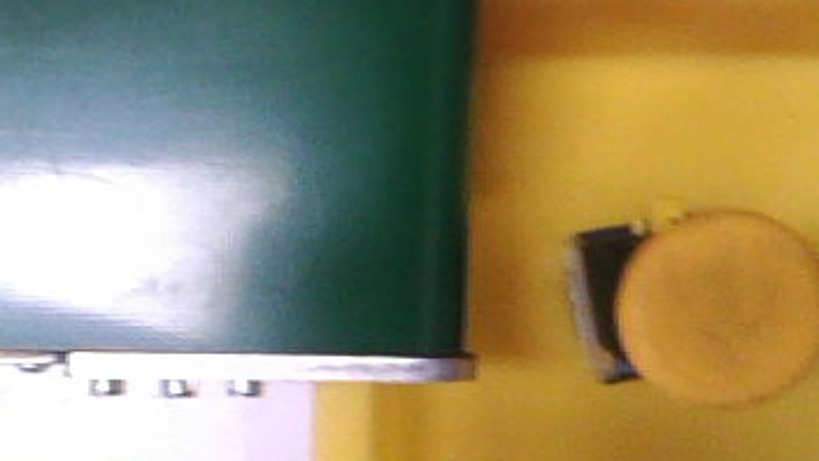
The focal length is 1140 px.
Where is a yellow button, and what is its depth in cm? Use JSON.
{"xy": [727, 292], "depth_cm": 21.1}
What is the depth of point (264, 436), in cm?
29.6
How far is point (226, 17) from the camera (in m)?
0.225
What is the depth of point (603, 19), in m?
0.268
